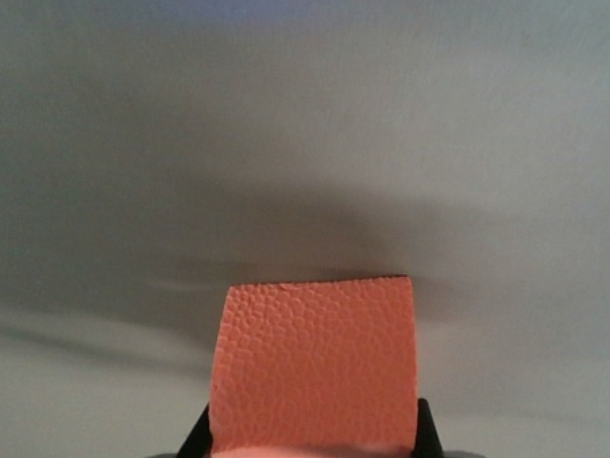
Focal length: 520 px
### Report the depth value at pixel (124, 169). Report lengths in mm. Use a full sentence.
The depth of pixel (124, 169) is 151 mm.

### What distance separates pixel (51, 43) from the camera, in mm? Use a full sentence.
The image puts pixel (51, 43) at a depth of 131 mm.

### Camera-to-pixel (420, 262) range, in mm? Use a full sentence.
The scene depth at pixel (420, 262) is 160 mm.

